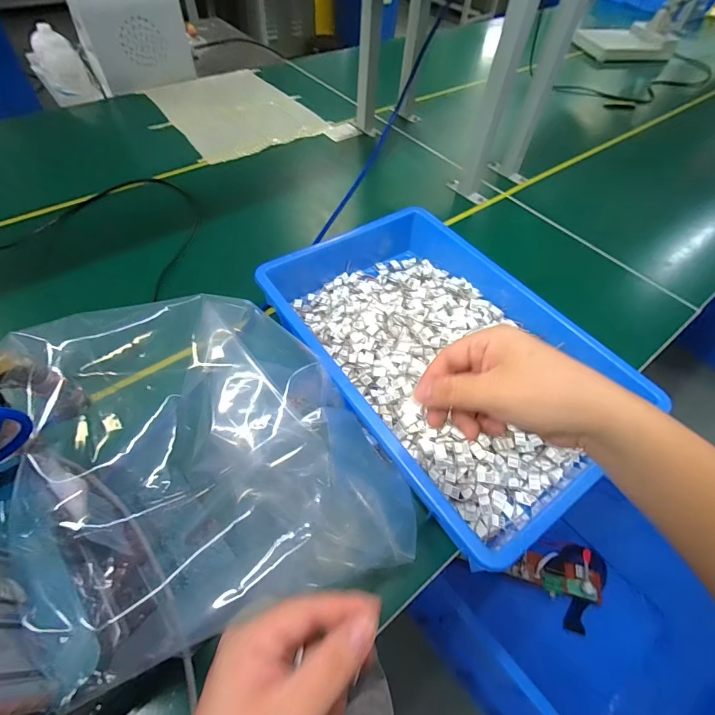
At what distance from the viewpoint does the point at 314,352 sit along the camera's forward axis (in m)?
0.419

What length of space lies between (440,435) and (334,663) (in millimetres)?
272

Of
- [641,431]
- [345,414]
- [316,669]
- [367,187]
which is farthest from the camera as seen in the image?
[367,187]

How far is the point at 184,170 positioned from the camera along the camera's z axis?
2.576ft

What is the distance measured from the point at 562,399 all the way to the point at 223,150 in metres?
0.850

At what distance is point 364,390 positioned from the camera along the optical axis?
48.2 centimetres

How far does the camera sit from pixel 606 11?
1813mm

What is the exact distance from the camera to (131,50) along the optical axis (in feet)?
3.009

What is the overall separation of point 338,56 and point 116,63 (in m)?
1.048

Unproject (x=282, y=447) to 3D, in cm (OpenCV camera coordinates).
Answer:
(-7.6, 9.0, 38.7)

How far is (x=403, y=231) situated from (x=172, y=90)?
0.807 m

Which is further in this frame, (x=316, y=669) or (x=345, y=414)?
(x=345, y=414)

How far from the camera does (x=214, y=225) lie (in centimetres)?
70.4

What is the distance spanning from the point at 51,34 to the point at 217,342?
1.147 meters

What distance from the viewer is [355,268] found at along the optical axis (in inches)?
24.20

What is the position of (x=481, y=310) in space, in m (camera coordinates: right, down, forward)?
(0.175, -0.066, 0.541)

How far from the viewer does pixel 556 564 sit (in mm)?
826

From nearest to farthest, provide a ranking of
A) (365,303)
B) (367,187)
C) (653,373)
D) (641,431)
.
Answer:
(641,431), (365,303), (367,187), (653,373)

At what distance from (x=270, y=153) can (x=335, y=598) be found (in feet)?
2.840

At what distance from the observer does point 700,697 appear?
619 mm

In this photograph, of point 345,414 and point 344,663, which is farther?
point 345,414

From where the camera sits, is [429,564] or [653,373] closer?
[429,564]

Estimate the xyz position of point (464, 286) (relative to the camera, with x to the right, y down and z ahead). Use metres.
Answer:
(0.159, -0.106, 0.572)
